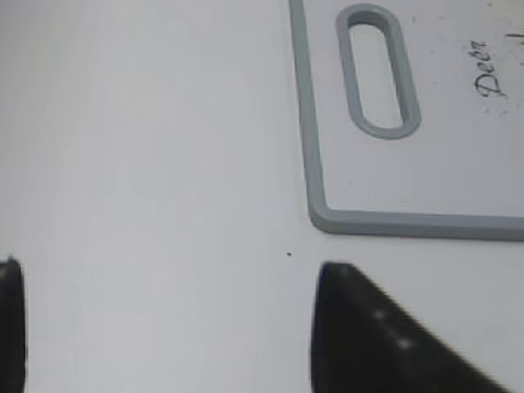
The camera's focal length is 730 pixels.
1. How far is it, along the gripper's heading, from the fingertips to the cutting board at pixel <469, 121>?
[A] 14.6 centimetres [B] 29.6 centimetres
B
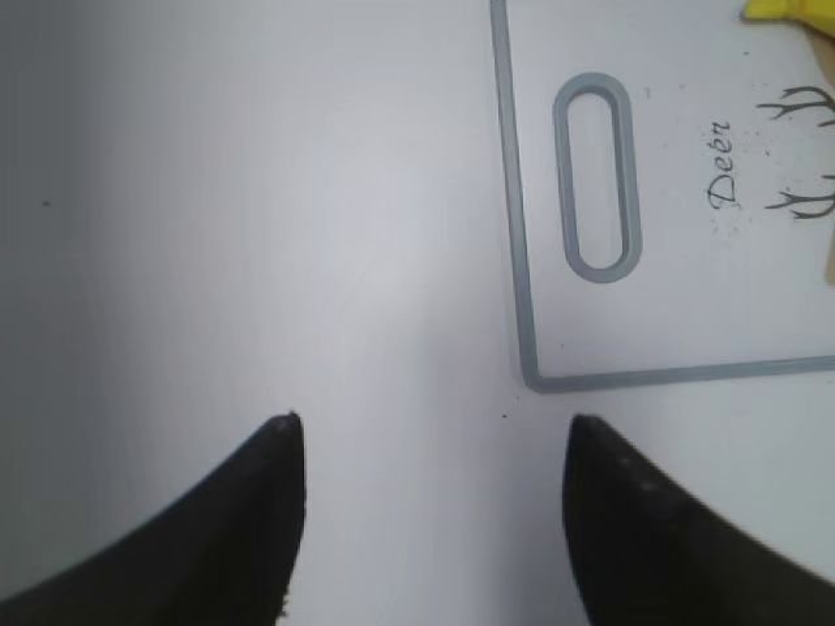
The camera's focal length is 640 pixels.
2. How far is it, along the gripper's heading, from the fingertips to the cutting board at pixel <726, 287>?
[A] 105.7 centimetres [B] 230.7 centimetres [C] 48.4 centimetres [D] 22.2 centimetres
D
